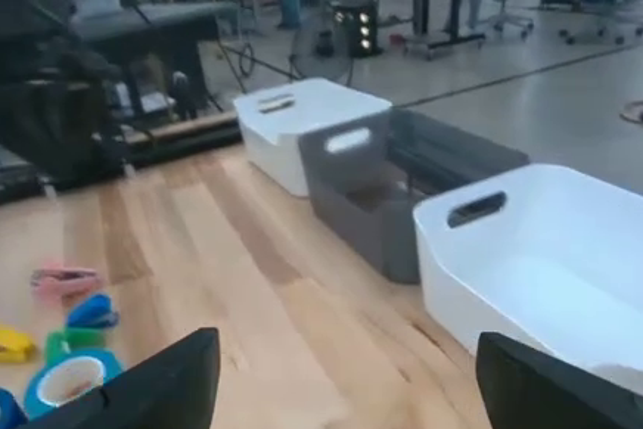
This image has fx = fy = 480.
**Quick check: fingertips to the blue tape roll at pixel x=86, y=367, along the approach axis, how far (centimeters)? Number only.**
19.0

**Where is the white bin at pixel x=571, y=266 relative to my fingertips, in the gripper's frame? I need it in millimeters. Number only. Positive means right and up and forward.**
[201, -77, 262]

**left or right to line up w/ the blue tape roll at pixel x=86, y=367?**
left

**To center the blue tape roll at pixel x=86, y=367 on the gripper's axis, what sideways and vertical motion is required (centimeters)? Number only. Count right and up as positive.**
[-16.2, -12.6]

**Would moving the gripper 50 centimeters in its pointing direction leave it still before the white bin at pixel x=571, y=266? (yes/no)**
no

